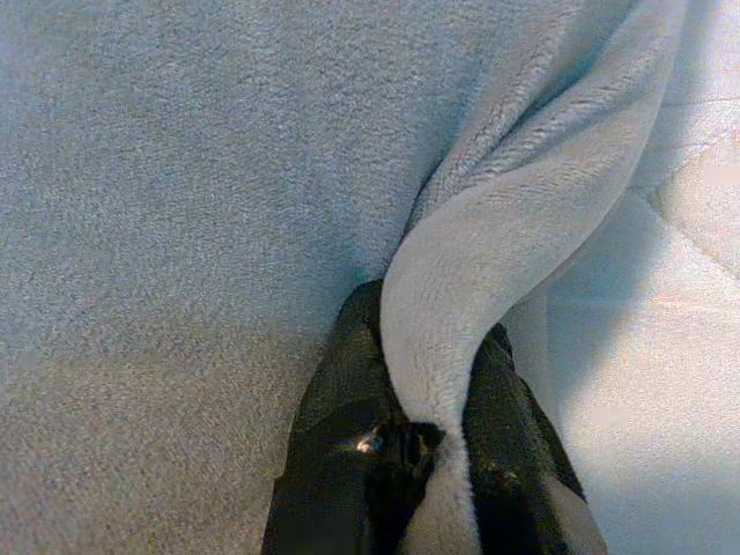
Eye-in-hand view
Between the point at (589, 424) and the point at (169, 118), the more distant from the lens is the point at (589, 424).
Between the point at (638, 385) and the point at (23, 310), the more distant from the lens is the point at (638, 385).
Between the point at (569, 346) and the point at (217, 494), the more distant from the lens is the point at (569, 346).
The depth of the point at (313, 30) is 75 mm.
